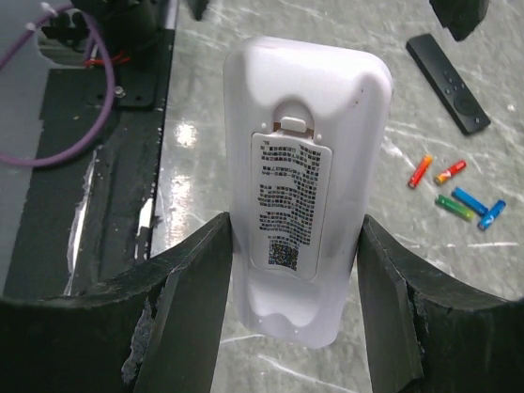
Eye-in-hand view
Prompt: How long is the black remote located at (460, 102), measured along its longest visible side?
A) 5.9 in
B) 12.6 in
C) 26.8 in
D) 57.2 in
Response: A) 5.9 in

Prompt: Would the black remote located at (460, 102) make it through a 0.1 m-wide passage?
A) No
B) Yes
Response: B) Yes

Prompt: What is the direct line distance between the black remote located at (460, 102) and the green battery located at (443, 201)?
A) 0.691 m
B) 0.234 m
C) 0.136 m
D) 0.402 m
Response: C) 0.136 m

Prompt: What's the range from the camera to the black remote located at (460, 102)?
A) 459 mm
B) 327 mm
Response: A) 459 mm

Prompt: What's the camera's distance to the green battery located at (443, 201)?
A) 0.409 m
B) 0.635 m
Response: A) 0.409 m

